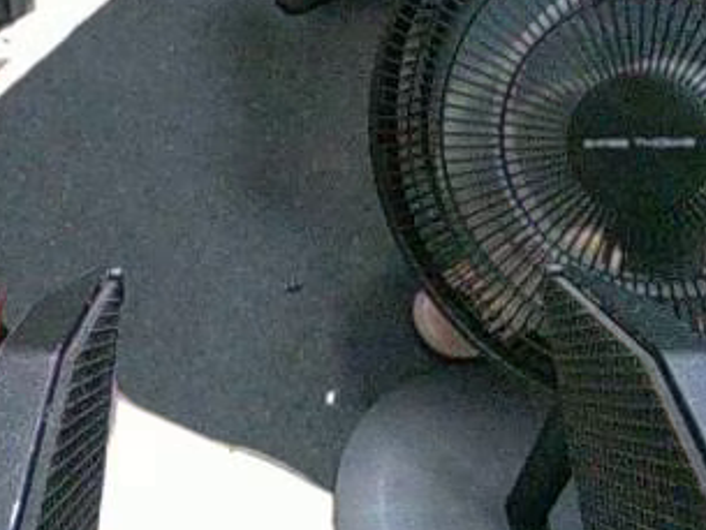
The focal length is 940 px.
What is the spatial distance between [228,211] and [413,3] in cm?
51.5

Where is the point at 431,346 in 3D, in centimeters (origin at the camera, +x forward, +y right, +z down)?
(94.1, 7.6, 7.9)

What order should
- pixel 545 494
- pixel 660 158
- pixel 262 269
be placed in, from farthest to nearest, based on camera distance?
1. pixel 262 269
2. pixel 545 494
3. pixel 660 158

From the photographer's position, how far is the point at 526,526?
0.815 metres

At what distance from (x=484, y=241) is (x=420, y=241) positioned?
1.53 inches

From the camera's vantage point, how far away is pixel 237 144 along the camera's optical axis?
1082 mm

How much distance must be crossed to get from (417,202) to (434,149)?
3.3 centimetres

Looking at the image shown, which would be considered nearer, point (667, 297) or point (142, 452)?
point (667, 297)

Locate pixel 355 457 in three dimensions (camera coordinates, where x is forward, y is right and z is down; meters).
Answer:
(0.842, 0.001, 0.168)

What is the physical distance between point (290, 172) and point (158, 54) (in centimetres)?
25.2

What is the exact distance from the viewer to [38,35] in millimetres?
1131

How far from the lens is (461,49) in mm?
533

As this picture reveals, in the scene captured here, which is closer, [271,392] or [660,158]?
[660,158]

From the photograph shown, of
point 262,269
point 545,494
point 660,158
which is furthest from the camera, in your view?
point 262,269

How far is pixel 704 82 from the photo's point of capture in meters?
0.494

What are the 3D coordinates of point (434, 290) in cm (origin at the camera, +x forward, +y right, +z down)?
(57.0, 4.8, 1.5)

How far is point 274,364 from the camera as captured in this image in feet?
2.985

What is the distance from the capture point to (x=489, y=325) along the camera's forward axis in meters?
0.561

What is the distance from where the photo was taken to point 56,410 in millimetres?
81

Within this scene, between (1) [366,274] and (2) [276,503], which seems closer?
(2) [276,503]

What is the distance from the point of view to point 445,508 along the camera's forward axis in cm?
82.3

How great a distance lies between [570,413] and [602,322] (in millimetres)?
18
